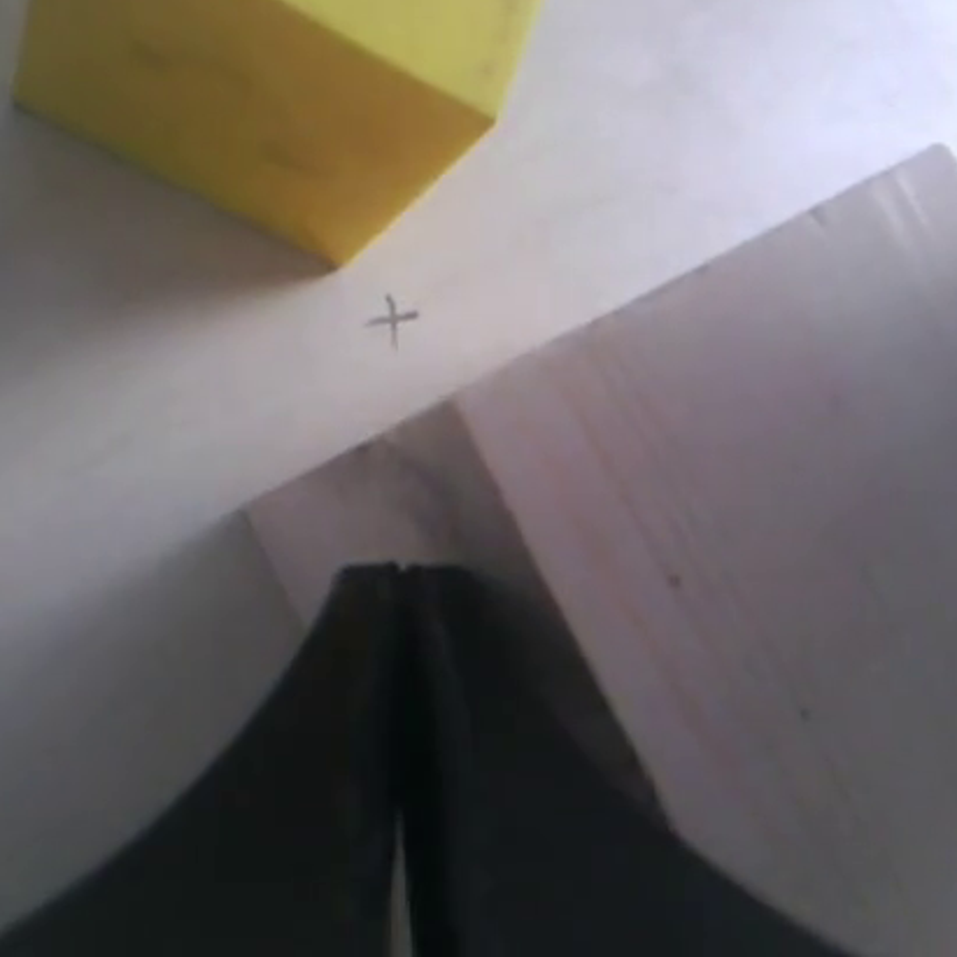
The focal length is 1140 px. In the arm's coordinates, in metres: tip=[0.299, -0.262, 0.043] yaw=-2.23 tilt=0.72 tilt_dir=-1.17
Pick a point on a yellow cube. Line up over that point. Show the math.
Yellow cube: at (282, 24)
Spot straight below the gripper: (417, 651)
Gap right in the picture ≈ -0.015 m
Gap up in the picture ≈ 0.073 m
Picture right, in the arm's axes = (cos(yaw), sin(yaw)) = (cos(-2.23), sin(-2.23)) = (-0.612, -0.790)
Picture up, in the arm's axes = (-sin(yaw), cos(yaw)) = (0.790, -0.612)
Move = gap right × picture right + gap up × picture up = -0.015 × (-0.612, -0.790) + 0.073 × (0.790, -0.612) = (0.067, -0.033) m
Target = tip + move = (0.299, -0.262) + (0.067, -0.033) = (0.366, -0.295) m
Distance to move = √(0.067² + (-0.033)²) = 0.075 m
Already lined up (within 0.02 m)? 0.075 ≥ 0.02, so no
